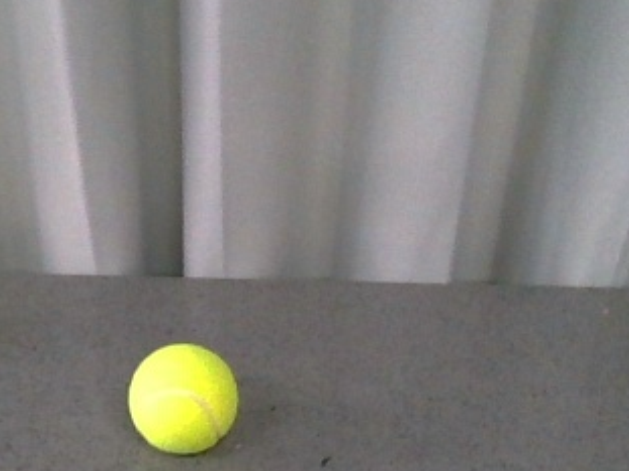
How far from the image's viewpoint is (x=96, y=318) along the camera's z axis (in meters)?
0.625

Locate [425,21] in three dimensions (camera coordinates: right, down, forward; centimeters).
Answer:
(7.9, -15.6, 61.3)

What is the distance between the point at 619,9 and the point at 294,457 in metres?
0.408

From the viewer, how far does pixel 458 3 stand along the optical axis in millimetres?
600

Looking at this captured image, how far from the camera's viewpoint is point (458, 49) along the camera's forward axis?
2.019ft

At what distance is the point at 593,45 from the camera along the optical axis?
65.3cm

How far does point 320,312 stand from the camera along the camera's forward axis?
2.165 feet

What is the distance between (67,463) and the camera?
0.476 meters

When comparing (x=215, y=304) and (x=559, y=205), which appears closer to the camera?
(x=215, y=304)

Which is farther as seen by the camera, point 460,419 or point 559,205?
point 559,205

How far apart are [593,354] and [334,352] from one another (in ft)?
0.649

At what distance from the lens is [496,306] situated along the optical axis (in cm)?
68.8

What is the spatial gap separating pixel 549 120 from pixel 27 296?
1.496 ft

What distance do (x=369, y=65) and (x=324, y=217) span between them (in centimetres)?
14.1

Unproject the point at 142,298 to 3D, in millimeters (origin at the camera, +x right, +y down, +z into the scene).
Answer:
(-144, 52, 659)

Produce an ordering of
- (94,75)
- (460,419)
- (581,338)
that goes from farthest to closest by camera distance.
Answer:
(581,338)
(94,75)
(460,419)

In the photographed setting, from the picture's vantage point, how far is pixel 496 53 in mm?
648

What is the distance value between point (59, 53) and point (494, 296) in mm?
404

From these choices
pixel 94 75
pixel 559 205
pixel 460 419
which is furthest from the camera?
pixel 559 205

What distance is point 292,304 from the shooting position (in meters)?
0.667

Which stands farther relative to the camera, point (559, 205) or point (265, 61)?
point (559, 205)

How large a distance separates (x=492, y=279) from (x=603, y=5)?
25.4 cm

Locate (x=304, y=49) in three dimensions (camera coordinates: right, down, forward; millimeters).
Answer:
(-9, -142, 633)
